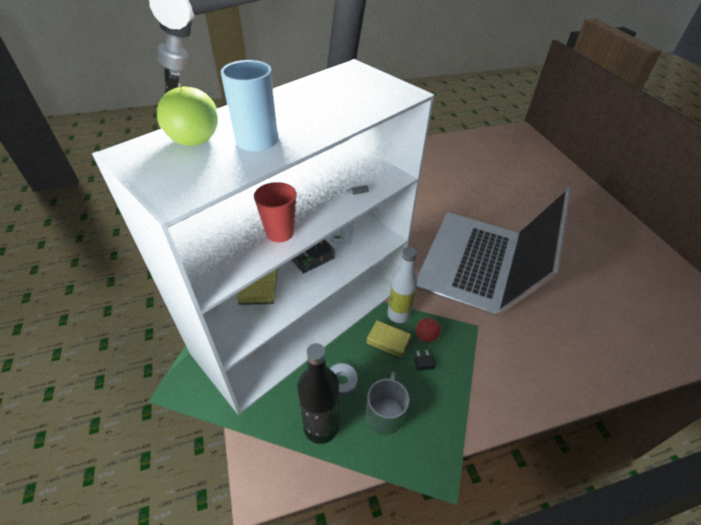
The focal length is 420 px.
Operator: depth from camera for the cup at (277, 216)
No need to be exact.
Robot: 70 centimetres
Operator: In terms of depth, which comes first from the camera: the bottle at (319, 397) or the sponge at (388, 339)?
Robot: the bottle
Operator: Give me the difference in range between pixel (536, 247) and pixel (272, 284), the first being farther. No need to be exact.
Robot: 22 centimetres
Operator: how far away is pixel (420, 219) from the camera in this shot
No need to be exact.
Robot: 137 centimetres
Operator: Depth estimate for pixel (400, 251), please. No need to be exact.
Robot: 107 centimetres
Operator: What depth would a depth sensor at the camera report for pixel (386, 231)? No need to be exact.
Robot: 104 centimetres
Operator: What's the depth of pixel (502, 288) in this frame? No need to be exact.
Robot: 116 centimetres
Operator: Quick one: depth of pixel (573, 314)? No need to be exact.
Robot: 112 centimetres
